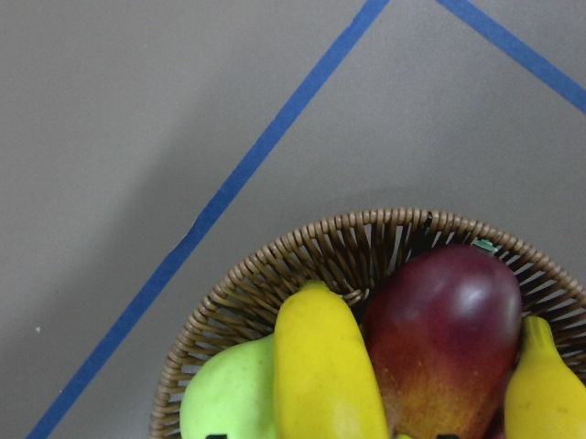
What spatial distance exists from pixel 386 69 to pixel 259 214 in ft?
0.35

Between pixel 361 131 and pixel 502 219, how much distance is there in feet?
0.30

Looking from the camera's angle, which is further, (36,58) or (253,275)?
(36,58)

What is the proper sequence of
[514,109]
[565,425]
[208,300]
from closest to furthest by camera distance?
1. [565,425]
2. [208,300]
3. [514,109]

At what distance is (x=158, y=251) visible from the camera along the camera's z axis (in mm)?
243

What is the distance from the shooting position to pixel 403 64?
0.23 meters

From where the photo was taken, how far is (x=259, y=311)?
0.729 ft

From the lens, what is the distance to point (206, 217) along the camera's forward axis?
0.24 m

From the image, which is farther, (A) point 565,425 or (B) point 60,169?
(B) point 60,169

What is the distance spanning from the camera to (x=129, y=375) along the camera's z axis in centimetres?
24.7

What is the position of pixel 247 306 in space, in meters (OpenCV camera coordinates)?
(-0.023, 0.046, 0.217)

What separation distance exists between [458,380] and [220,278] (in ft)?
0.44

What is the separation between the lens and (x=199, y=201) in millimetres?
240

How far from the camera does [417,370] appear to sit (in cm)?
16.6

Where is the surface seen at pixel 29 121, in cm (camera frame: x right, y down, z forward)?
(-15.4, -5.7, 24.6)

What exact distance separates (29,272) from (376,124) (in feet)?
0.72

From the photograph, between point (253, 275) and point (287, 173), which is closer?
point (253, 275)

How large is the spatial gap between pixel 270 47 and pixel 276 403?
183mm

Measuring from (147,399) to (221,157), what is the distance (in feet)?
0.48

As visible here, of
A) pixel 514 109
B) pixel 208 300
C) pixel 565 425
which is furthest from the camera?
pixel 514 109

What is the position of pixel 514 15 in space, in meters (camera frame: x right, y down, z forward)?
(0.118, -0.109, 0.225)

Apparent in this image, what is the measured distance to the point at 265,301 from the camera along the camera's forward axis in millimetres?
221

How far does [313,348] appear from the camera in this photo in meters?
0.15
